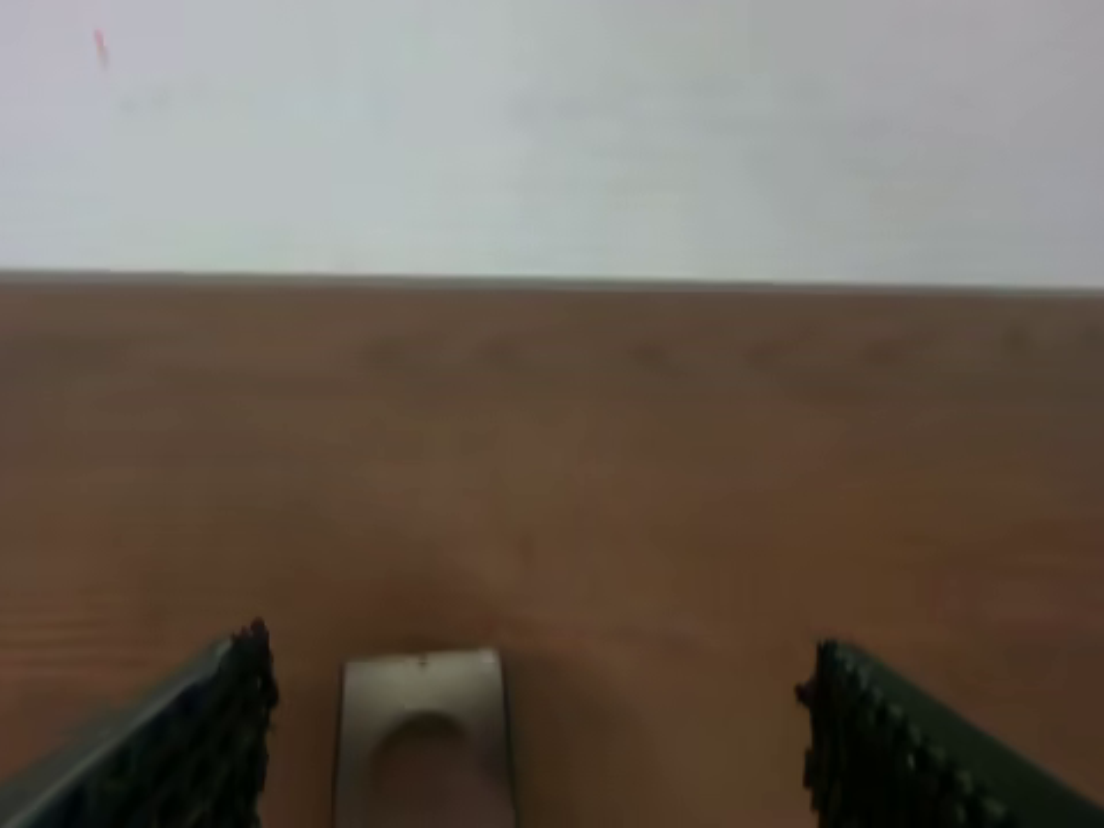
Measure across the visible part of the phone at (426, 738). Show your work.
Physical size ≈ 7.6 cm
Endpoints: (339, 738), (509, 738)
Size in the image = 509 − 339 = 170 px
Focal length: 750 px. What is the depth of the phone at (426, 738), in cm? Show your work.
Depth = focal length × physical size ÷ size in the image = 750 × 7.6 ÷ 170 = 33.5 cm
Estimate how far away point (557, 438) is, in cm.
49.2
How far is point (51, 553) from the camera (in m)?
0.387
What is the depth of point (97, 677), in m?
0.341
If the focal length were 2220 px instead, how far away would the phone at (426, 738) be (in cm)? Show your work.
Depth = focal length × physical size ÷ size in the image = 2220 × 7.6 ÷ 170 = 99.2 cm
